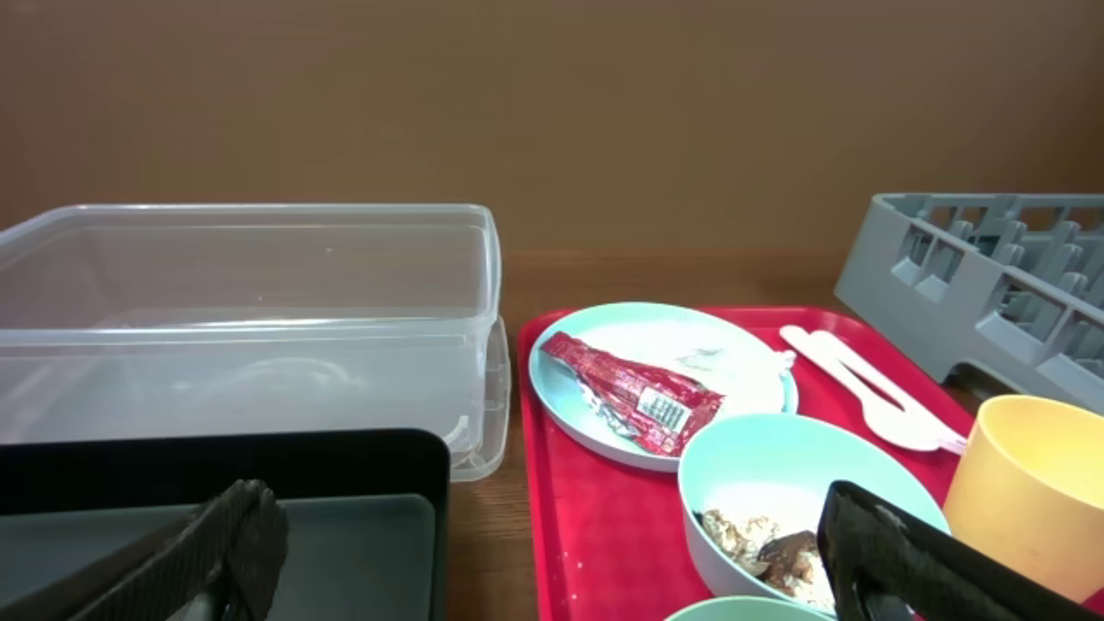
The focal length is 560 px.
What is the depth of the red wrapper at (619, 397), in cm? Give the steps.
Real size ~ 4.3 cm
Edge pixels: (608, 421), (637, 363)
Size in the image = sqrt((637 - 608)**2 + (421 - 363)**2) = 65 px
Distance = focal length * real size / size in the image = 560 * 4.3 / 65 = 37.0 cm
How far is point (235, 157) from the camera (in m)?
0.552
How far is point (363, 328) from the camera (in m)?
0.274
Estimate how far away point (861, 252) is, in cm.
52.5
